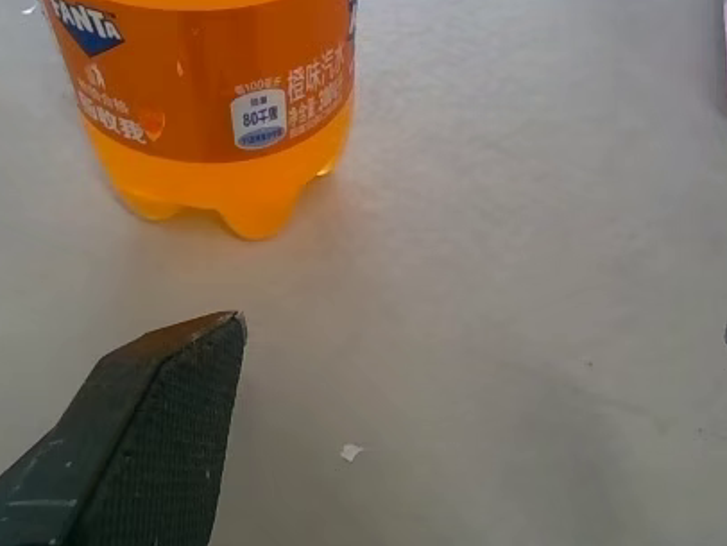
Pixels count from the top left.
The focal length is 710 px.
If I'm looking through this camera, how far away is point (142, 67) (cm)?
12.1 centimeters
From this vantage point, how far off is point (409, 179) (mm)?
169 millimeters
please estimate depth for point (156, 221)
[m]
0.154 meters
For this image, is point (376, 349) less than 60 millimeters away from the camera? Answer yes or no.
no
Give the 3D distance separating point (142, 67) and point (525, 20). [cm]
12.9 centimeters
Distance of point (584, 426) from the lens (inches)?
5.2 inches
